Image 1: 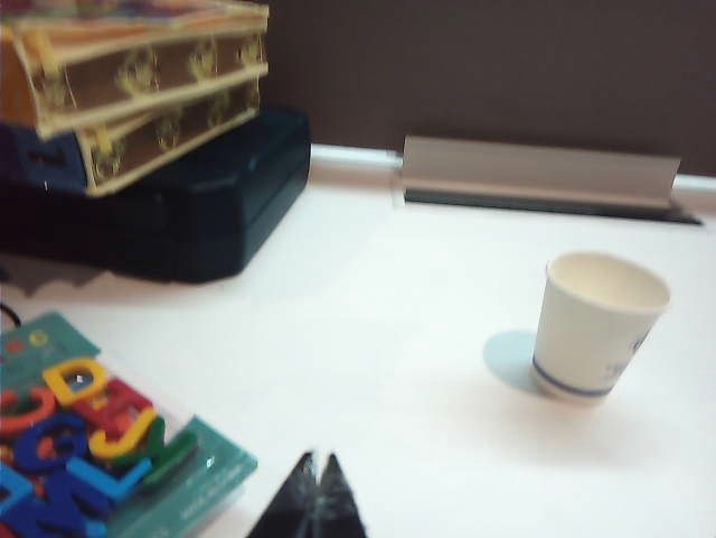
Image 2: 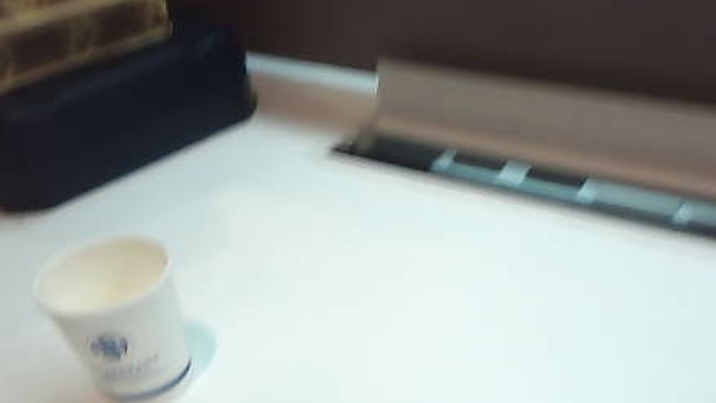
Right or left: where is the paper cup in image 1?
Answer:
right
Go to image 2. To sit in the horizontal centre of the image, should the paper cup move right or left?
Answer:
right
